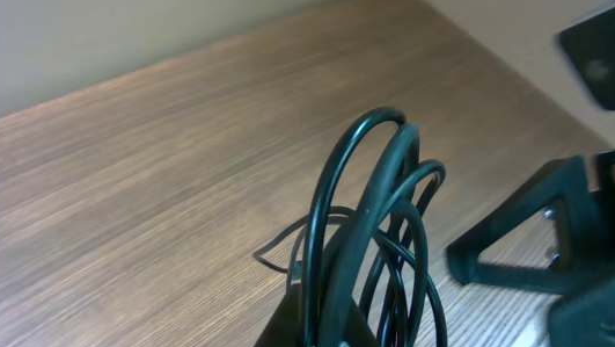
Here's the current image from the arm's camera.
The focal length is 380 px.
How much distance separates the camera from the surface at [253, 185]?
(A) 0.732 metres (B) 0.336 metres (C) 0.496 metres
(C) 0.496 metres
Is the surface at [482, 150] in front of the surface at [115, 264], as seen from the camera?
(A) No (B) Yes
(A) No
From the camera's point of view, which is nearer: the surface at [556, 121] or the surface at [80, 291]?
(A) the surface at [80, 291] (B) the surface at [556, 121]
(A) the surface at [80, 291]
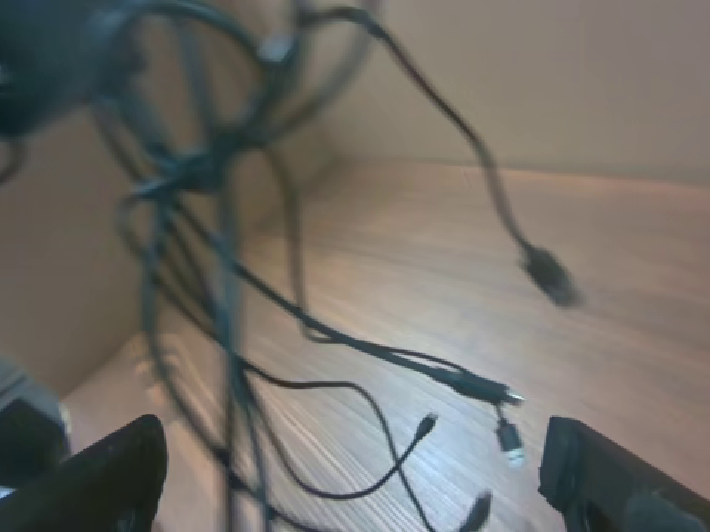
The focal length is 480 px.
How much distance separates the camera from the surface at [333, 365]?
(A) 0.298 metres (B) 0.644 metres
(B) 0.644 metres
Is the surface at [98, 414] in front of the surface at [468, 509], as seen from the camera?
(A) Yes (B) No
(B) No
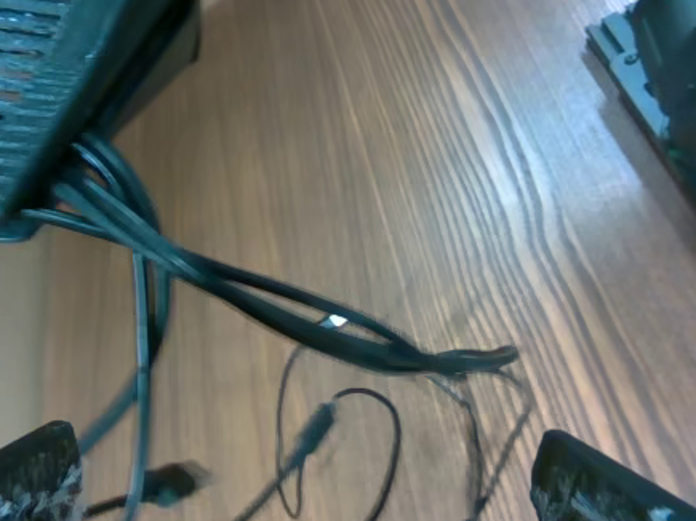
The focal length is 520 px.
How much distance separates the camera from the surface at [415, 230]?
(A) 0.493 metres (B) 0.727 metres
(A) 0.493 metres
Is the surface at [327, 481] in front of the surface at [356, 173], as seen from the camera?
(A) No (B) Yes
(B) Yes
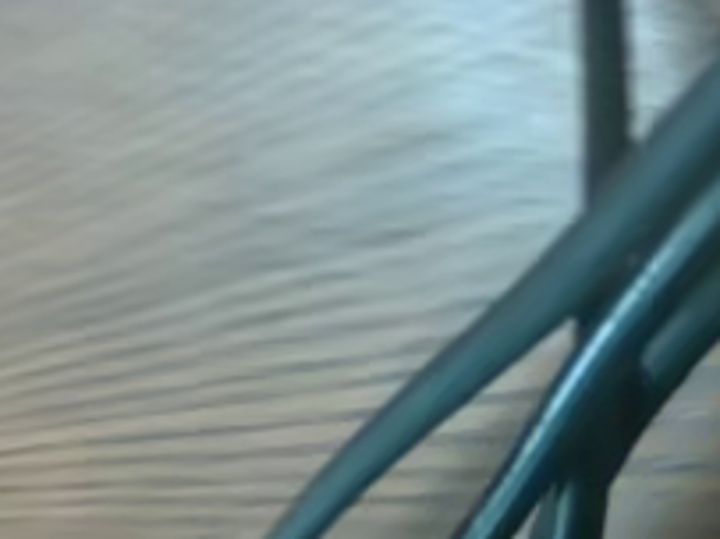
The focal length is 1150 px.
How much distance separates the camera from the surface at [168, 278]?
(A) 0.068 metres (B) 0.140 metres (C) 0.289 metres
(B) 0.140 metres
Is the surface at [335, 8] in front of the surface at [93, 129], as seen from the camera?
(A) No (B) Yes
(B) Yes
